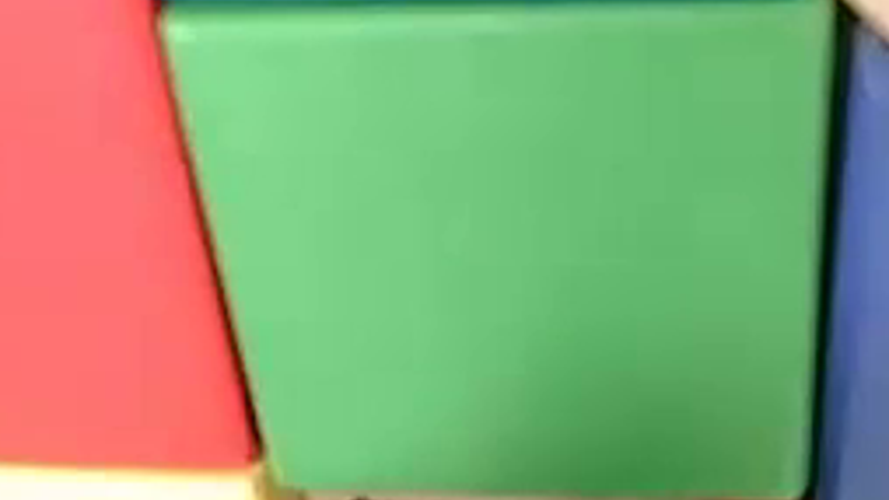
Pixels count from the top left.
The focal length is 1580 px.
Planning a pinch grasp on the green square near (519, 229): how wide is it in centimetres? Roughly is fine.
Answer:
About 4 cm.
how far away is the green square near (519, 229) from the camera in this shot
Measure in centimetres. Roughly is fine.
Answer:
About 10 cm.
